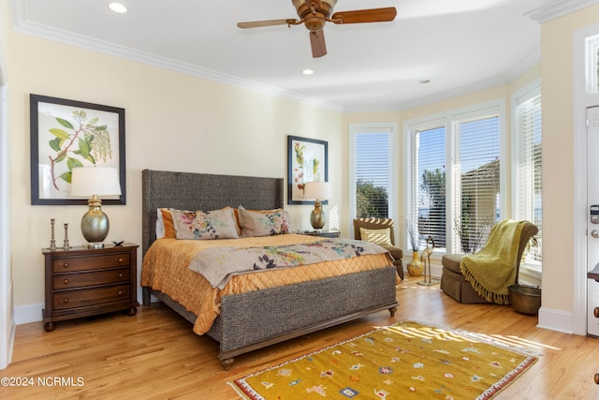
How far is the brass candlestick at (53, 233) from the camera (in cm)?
327.0
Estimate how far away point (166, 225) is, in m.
3.89
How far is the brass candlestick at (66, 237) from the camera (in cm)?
330.9
